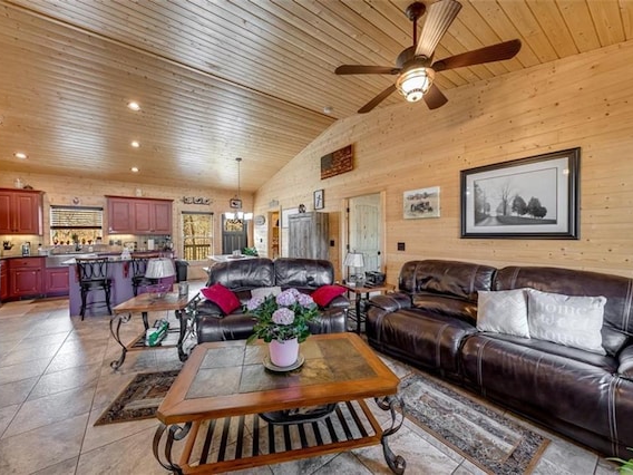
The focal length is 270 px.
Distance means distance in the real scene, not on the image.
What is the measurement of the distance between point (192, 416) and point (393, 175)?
4.09 metres

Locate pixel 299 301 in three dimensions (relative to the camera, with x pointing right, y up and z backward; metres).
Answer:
(-0.12, -0.42, -1.77)

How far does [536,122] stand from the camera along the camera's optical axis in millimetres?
2958

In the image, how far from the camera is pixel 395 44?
2.78 meters

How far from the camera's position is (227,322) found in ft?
8.81

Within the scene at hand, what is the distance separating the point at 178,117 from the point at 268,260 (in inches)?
119

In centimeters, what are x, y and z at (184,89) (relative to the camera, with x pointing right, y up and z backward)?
(-196, 218, -387)

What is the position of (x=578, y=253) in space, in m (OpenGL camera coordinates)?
(2.58, -0.16, -2.75)

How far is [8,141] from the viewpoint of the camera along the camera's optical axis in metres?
4.64

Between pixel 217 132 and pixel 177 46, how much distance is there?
2193 mm

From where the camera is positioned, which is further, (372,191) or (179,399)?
(372,191)

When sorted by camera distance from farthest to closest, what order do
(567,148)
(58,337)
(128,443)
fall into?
(58,337), (567,148), (128,443)

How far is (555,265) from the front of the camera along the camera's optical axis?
289 cm

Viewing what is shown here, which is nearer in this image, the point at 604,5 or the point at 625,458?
the point at 625,458

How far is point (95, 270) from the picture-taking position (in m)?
4.43

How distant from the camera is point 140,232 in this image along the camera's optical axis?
7070mm

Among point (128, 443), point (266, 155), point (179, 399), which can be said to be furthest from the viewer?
point (266, 155)

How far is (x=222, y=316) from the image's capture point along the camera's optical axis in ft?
9.34

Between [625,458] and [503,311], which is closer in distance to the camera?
[625,458]

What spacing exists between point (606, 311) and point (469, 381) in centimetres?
121

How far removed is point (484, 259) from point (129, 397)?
3.99m

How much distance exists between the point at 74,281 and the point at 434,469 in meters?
5.54

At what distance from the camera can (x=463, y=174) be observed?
354cm
